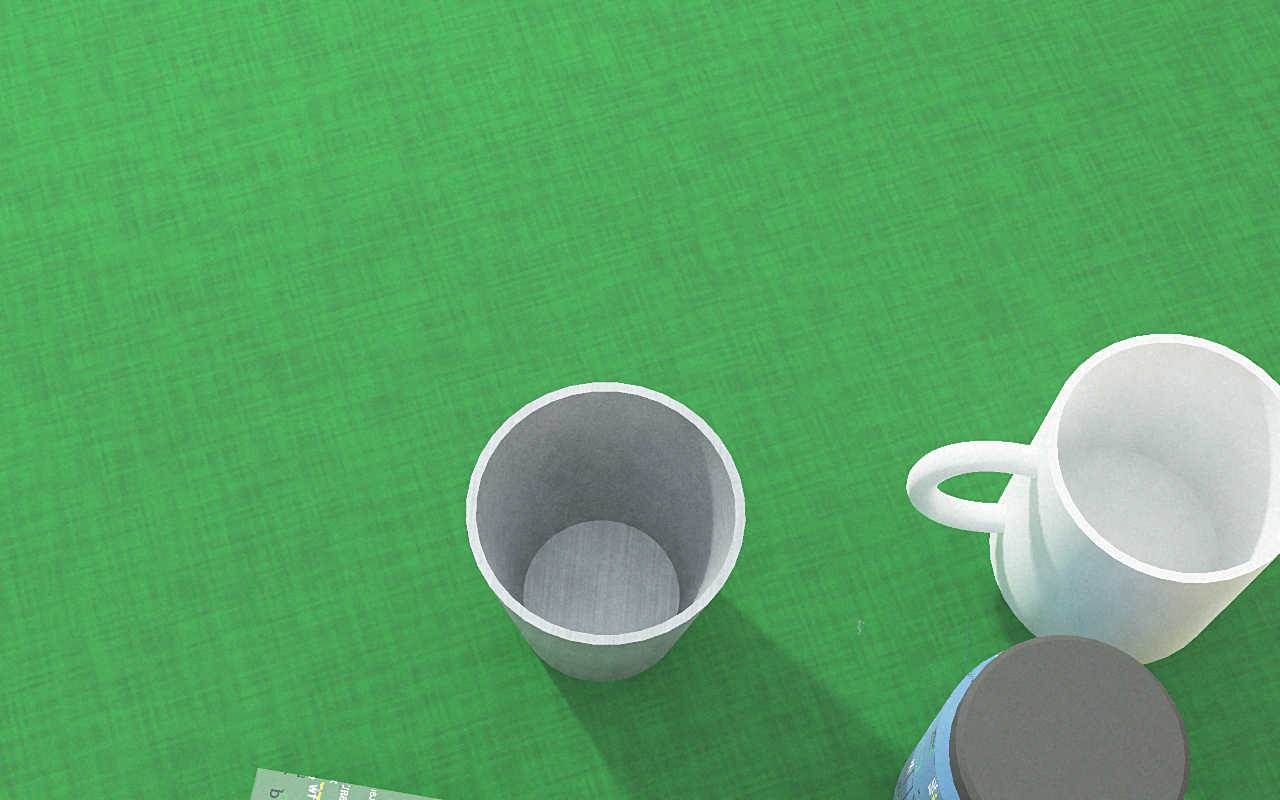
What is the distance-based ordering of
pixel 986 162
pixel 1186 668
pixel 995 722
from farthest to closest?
pixel 986 162
pixel 1186 668
pixel 995 722

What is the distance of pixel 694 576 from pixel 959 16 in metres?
0.27

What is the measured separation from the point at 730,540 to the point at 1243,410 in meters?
0.18

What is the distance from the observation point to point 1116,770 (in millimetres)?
562

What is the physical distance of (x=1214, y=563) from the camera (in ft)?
2.29

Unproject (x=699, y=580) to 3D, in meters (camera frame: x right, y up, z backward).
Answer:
(0.019, -0.059, -0.654)

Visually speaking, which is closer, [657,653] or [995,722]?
[995,722]

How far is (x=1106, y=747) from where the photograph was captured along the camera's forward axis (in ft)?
1.85

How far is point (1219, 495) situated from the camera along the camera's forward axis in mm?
692

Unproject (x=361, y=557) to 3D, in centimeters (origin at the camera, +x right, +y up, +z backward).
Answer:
(-9.7, -5.5, -69.3)

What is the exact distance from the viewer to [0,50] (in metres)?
0.77

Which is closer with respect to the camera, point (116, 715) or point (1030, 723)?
point (1030, 723)

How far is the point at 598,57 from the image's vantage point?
77.8 centimetres

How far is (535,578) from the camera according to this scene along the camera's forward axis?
2.258ft

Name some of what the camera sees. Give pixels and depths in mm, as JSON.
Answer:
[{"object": "cup", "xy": [605, 525], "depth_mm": 697}]

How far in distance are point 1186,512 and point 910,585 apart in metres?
0.10

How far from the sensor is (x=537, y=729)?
67.1cm

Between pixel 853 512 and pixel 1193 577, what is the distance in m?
0.14
